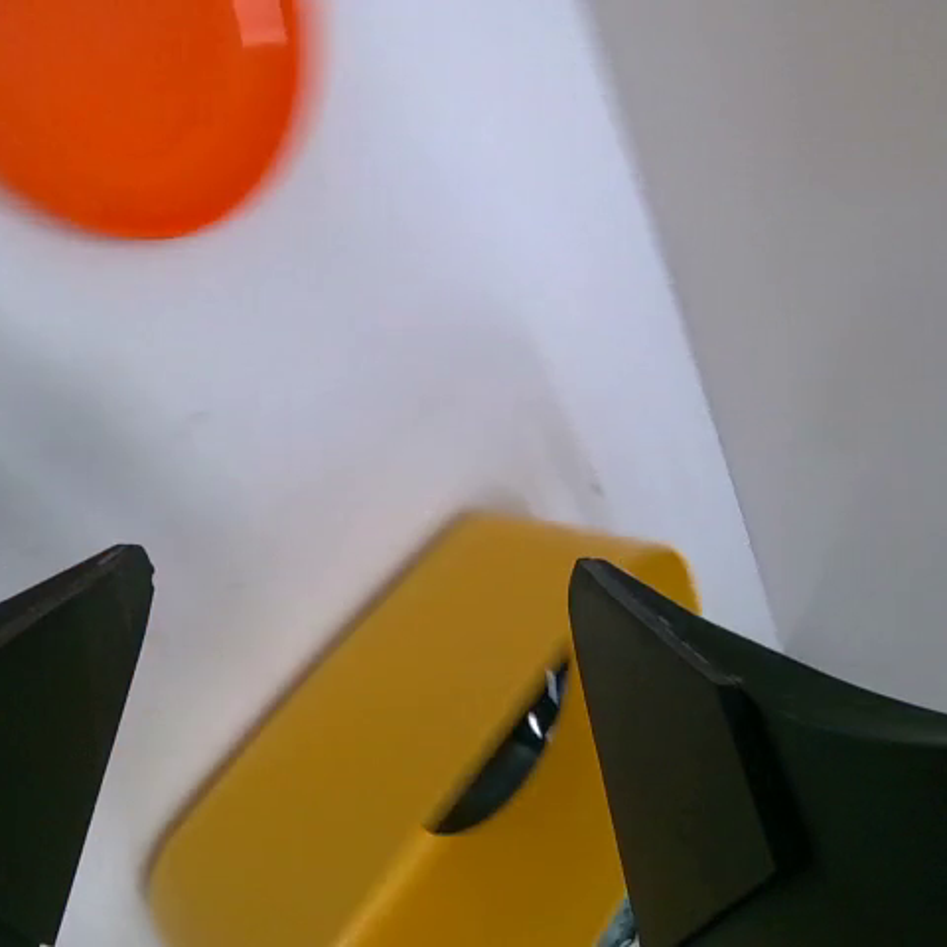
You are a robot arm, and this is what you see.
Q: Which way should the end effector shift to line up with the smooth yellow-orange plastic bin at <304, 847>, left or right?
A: Left.
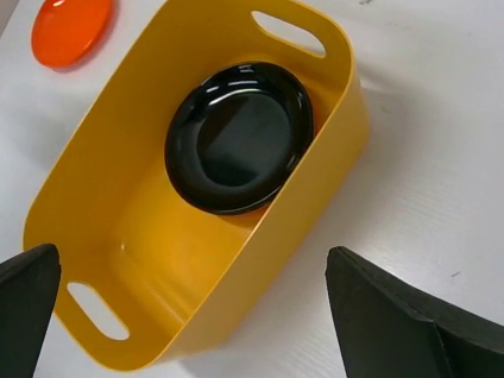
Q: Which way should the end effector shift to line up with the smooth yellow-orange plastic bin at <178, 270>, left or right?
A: Left.
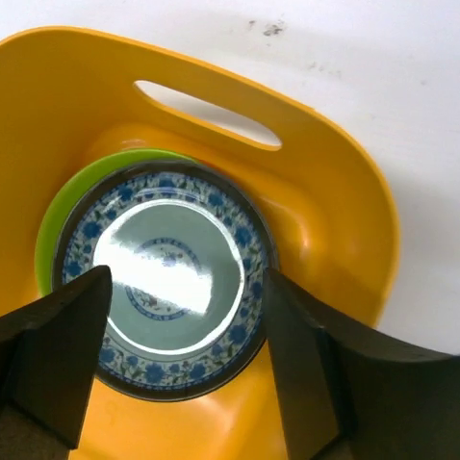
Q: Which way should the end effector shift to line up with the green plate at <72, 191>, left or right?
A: Left.
